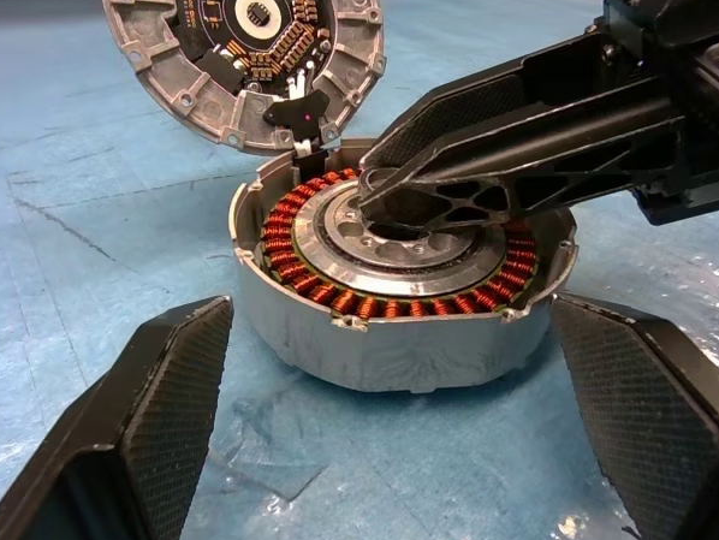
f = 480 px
1. The spot at pixel [12, 313] vs the spot at pixel [503, 218]: is the first one nearer the camera?
Nope.
2. State how much farther from the camera the spot at pixel [535, 389] is than the motor housing at [387, 339].
Around 2.6 cm deeper.
3. I'd like the distance from the camera to the spot at pixel [654, 508].
Roughly 7.0 cm.
4. From the spot at pixel [535, 389], how far is the motor housing at [387, 339]?
They're about 5.3 cm apart.
5. How far away from the viewer does the spot at pixel [27, 85] sit?
29.4 cm.
6. Tell me how far into the scene the spot at pixel [431, 232] sits, measured from the camera.
I'd estimate 13.7 cm.
7. Can you tell how far the spot at pixel [362, 399] is from the camera?
That's 12.6 cm.
